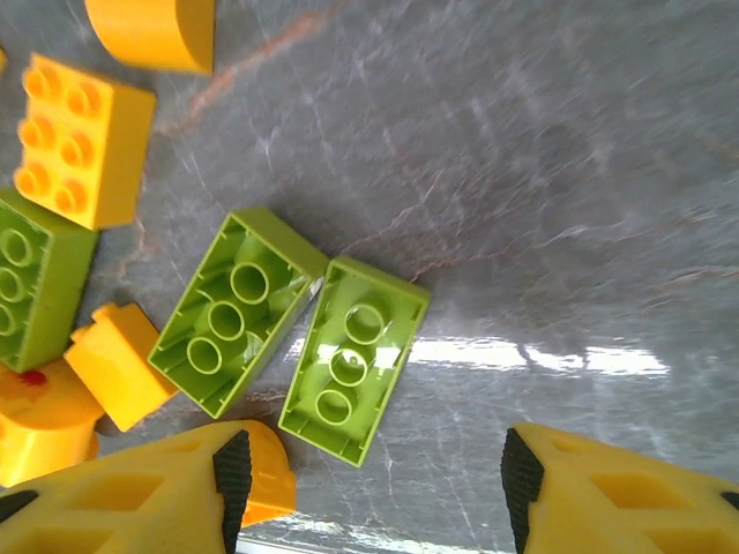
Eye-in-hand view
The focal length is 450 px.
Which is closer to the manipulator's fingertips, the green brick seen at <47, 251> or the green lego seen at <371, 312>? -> My pick is the green lego.
